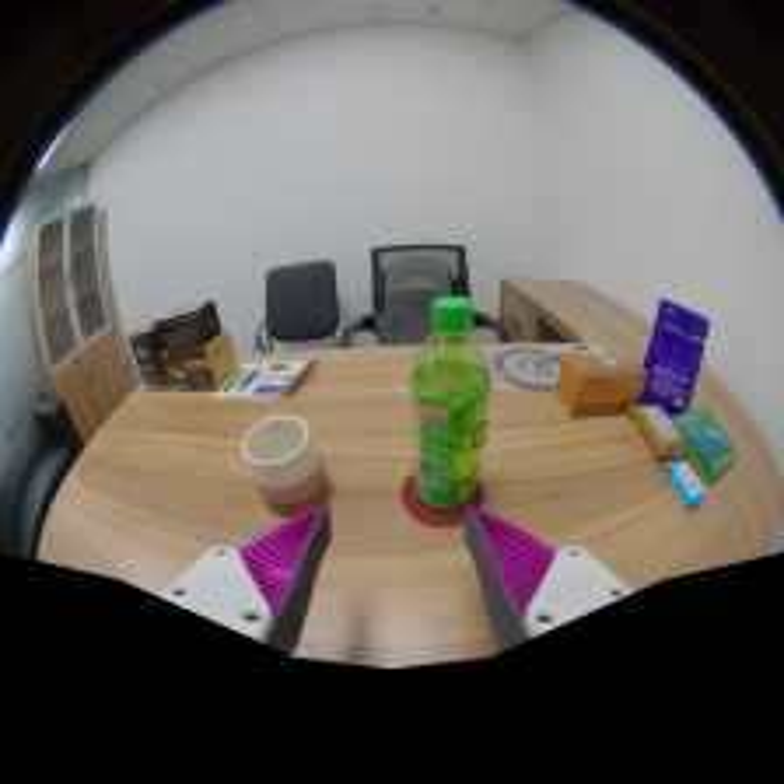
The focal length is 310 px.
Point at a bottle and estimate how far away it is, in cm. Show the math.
Location: (446, 411)
Edges: (414, 404), (484, 404)
Span in pixels = 484 − 414 = 70 px
True span ≈ 5.5 cm
Distance from the camera = focal length × true span ÷ span in pixels = 310 × 5.5 ÷ 70 = 24.4 cm
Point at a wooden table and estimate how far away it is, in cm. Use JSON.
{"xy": [369, 561], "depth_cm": 24.8}
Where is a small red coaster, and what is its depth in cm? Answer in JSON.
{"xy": [428, 516], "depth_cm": 28.7}
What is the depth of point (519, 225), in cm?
140.3
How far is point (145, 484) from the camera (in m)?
0.314
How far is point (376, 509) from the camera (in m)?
0.301
